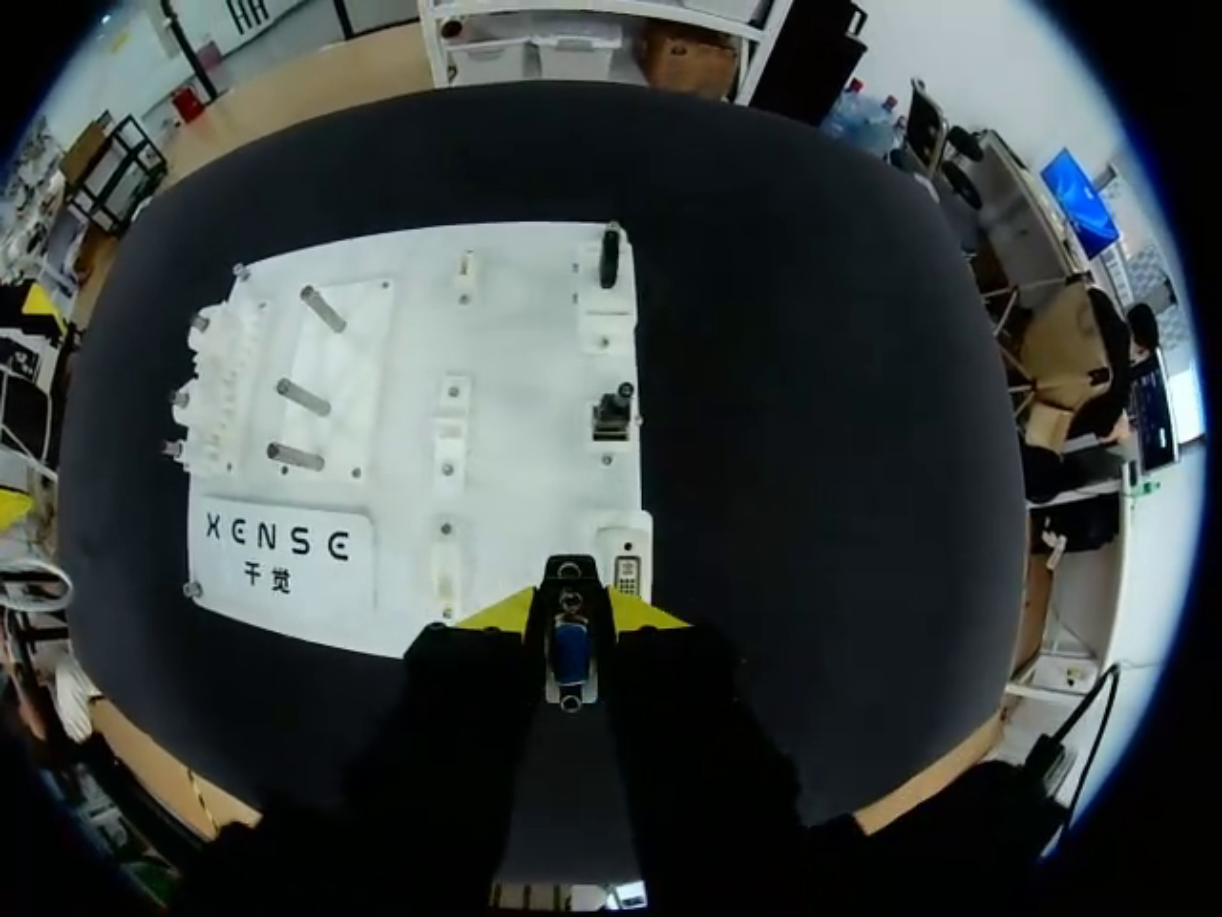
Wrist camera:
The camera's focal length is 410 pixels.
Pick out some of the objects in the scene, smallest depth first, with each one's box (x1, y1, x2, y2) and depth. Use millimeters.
1. grey metal peg: [275, 378, 332, 416], 147 mm
2. grey metal peg: [300, 285, 348, 334], 160 mm
3. black connector: [592, 382, 634, 441], 178 mm
4. white assembly board: [174, 224, 651, 657], 194 mm

